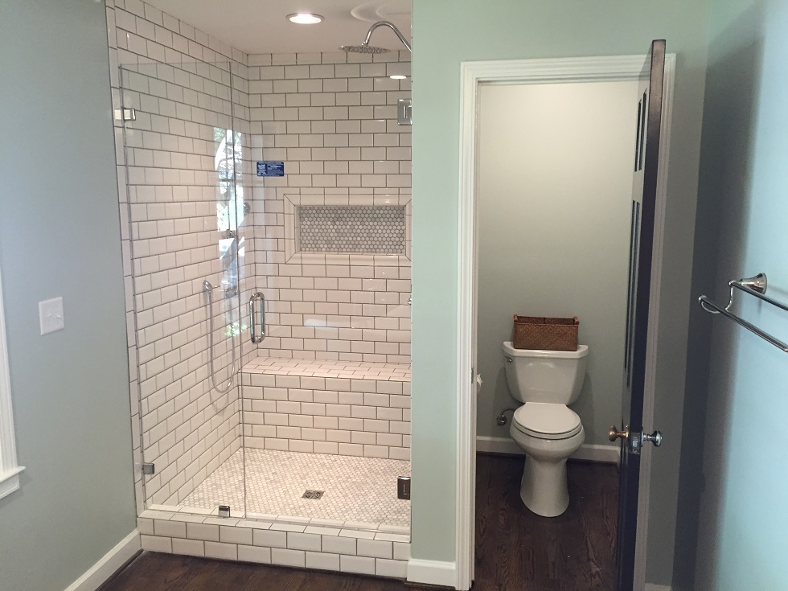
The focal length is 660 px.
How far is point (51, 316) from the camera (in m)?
2.406
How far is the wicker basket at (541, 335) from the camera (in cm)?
380.3
